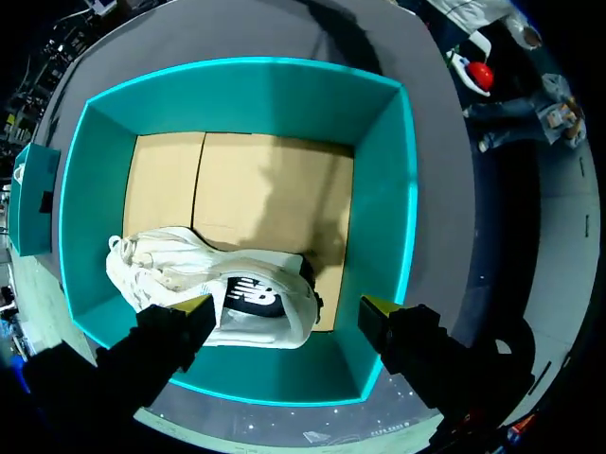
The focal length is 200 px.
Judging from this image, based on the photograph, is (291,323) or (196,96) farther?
(196,96)

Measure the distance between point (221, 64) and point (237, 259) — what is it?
0.595 ft

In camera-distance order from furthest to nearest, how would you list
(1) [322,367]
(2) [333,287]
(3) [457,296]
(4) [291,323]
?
(3) [457,296], (2) [333,287], (1) [322,367], (4) [291,323]

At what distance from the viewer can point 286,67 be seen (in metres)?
0.126

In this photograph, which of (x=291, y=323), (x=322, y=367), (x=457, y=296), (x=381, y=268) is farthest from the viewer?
(x=457, y=296)

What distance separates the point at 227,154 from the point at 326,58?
0.824ft

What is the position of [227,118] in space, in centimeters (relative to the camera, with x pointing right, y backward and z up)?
(-8.7, -21.4, 13.5)

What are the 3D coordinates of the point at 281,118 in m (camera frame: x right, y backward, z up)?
(-0.018, -0.212, 0.128)

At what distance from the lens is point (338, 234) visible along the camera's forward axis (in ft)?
0.861

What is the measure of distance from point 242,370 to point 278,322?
6.9cm

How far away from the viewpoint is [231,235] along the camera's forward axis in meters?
0.254

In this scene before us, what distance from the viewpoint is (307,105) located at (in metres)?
0.182

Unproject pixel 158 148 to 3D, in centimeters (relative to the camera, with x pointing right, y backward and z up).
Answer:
(-22.0, -24.5, 12.5)

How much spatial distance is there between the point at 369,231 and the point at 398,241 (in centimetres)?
5.6

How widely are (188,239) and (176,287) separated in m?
0.096

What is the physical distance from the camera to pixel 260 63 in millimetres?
122

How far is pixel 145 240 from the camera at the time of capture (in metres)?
0.192

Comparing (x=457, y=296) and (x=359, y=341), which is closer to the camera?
(x=359, y=341)

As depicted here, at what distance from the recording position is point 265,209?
0.843 feet

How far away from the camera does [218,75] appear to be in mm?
133

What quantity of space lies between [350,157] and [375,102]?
0.356 ft

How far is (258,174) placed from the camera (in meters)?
0.256
